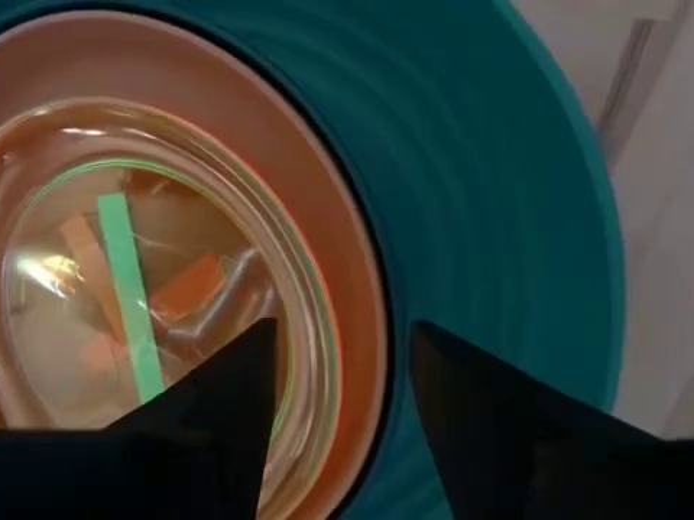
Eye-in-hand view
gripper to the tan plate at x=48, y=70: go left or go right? Left, as far as I can tell.
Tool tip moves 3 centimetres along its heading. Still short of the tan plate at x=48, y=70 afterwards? yes
